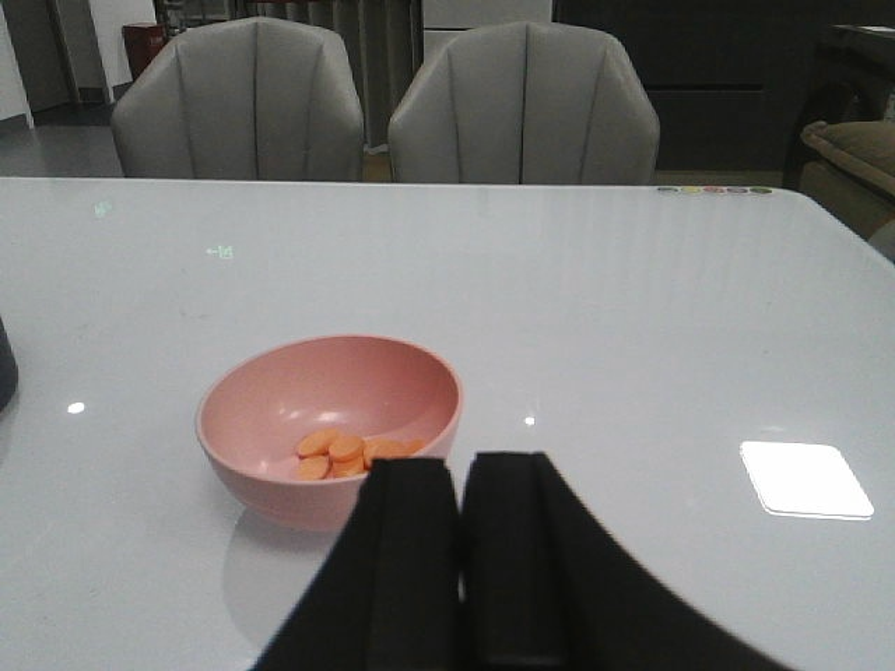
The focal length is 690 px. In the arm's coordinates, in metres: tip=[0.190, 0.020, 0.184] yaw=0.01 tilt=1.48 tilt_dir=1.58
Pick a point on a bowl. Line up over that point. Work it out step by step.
Bowl: at (329, 420)
Where the gripper would land: (461, 508)
Error right in the image ≈ -0.083 m
Error up in the image ≈ 0.261 m
Image right, in the arm's axes = (cos(yaw), sin(yaw)) = (cos(0.01), sin(0.01)) = (1.000, 0.010)
Image up, in the arm's axes = (-sin(yaw), cos(yaw)) = (-0.010, 1.000)
Move = error right · image right + error up · image up = -0.083 · (1.000, 0.010) + 0.261 · (-0.010, 1.000) = (-0.086, 0.260) m
New position = tip + move = (0.190, 0.020) + (-0.086, 0.260) = (0.104, 0.280) m
Length of the move = √((-0.086)² + 0.260²) = 0.274 m
Lined up before the move (within 0.02 m)? 0.274 ≥ 0.02, so no
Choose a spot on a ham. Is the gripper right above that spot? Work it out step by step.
Ham: at (350, 453)
Where the gripper would land: (461, 508)
Error right in the image ≈ -0.063 m
Error up in the image ≈ 0.214 m
Image right, in the arm's axes = (cos(yaw), sin(yaw)) = (cos(0.01), sin(0.01)) = (1.000, 0.010)
Image up, in the arm's axes = (-sin(yaw), cos(yaw)) = (-0.010, 1.000)
Move = error right · image right + error up · image up = -0.063 · (1.000, 0.010) + 0.214 · (-0.010, 1.000) = (-0.065, 0.213) m
New position = tip + move = (0.190, 0.020) + (-0.065, 0.213) = (0.125, 0.233) m
Length of the move = √((-0.065)² + 0.213²) = 0.223 m
Lined up (within 0.02 m)? 0.223 ≥ 0.02, so no
